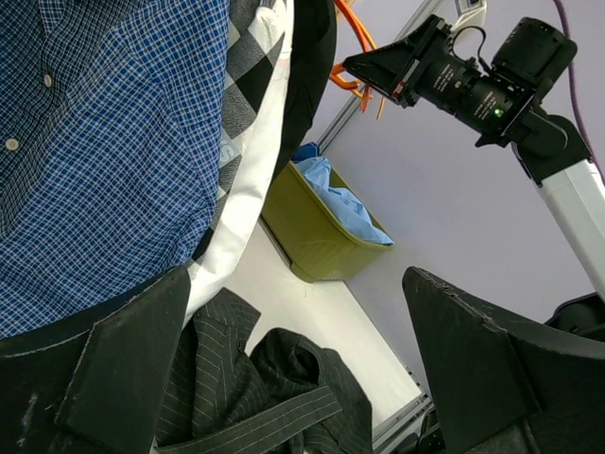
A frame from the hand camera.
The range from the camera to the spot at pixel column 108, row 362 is 9 centimetres.
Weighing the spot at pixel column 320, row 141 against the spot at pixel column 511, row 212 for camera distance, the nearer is the spot at pixel column 511, row 212.
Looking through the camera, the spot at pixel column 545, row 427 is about 7 centimetres away.
